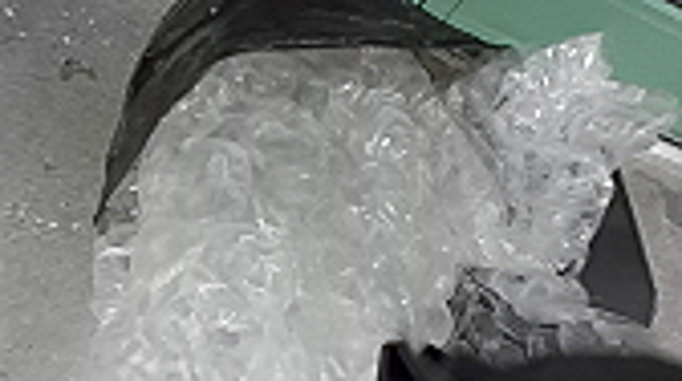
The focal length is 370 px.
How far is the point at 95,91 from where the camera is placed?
56.7cm

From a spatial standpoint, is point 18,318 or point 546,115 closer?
point 546,115

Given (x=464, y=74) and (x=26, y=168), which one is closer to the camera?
(x=464, y=74)

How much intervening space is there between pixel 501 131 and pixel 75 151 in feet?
1.907

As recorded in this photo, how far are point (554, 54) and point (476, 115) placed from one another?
45mm

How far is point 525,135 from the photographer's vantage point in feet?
0.619

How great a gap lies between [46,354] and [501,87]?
1.990 ft

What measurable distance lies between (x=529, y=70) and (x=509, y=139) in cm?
3.5

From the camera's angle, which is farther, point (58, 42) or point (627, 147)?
point (58, 42)

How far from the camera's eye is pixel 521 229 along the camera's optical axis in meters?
0.190

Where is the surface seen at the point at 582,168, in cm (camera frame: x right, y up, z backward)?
(12.0, 1.1, -18.2)

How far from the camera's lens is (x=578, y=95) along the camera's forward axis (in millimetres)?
182

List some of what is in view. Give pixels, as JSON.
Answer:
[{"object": "trash bag", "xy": [294, 204]}]

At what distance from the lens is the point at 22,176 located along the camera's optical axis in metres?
0.508

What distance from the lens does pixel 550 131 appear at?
18.6cm

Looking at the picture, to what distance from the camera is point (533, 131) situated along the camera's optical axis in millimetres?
188

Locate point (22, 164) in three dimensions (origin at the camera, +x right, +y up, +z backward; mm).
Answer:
(-441, 38, -512)

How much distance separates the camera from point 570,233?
7.33 inches
